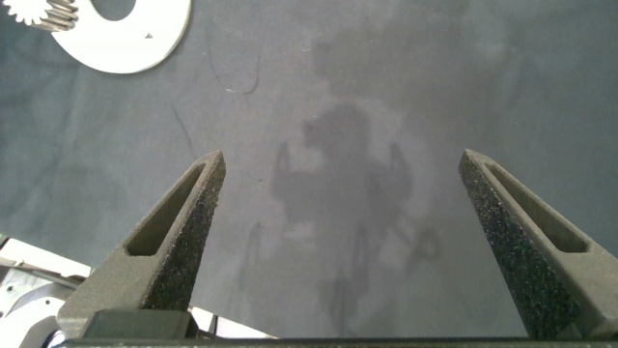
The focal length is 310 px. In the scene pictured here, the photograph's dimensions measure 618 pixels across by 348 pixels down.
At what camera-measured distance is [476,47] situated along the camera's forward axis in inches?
10.40

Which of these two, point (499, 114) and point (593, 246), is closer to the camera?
point (593, 246)

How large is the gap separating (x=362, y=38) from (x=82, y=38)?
25.3 centimetres

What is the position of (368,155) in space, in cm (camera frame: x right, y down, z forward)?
(5.1, -1.8, 29.0)

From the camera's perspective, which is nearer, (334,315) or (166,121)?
(166,121)

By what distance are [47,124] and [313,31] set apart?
27.8cm

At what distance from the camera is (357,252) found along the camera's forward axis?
0.309 metres

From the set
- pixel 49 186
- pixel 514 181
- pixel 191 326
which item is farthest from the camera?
pixel 49 186

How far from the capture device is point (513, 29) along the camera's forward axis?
0.850 ft

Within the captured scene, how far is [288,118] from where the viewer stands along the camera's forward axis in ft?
0.949

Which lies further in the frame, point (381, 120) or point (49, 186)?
point (49, 186)

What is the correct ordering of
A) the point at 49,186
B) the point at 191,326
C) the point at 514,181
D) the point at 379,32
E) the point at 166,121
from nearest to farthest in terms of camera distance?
the point at 191,326
the point at 514,181
the point at 379,32
the point at 166,121
the point at 49,186

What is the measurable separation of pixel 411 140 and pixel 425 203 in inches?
2.40

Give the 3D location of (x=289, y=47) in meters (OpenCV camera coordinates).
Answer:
(-0.021, -0.112, 0.277)

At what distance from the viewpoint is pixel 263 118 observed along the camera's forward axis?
291 millimetres

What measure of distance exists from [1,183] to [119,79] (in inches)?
6.92

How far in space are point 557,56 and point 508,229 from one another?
250mm

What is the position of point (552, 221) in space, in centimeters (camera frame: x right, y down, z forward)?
(6.8, 1.3, 8.8)

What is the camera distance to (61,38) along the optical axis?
28.4cm

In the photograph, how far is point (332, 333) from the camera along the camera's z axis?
329mm

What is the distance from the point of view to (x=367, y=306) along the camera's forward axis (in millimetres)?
320

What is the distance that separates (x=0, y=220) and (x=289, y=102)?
33.8cm

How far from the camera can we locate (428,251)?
11.93 inches
